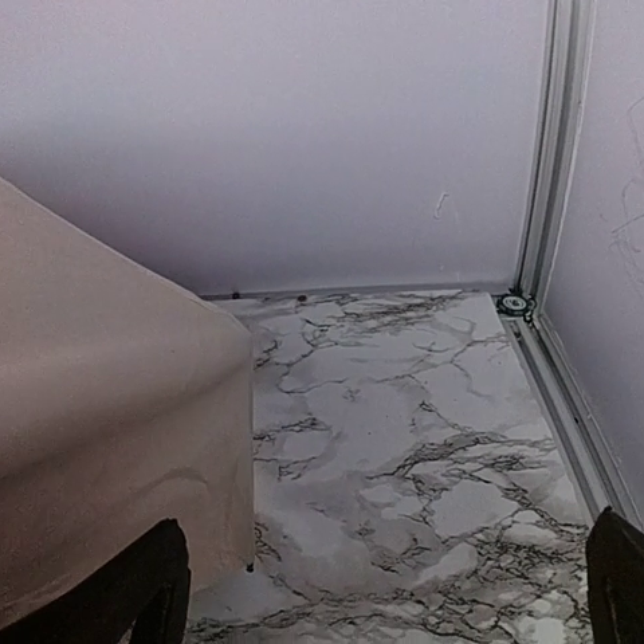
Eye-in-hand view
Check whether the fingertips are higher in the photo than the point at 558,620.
Yes.

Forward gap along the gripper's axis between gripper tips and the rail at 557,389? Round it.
Roughly 26 cm.

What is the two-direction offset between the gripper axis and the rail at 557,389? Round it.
Move 15 cm to the right and 14 cm down.

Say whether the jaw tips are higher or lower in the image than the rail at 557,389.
The jaw tips are lower in the image.

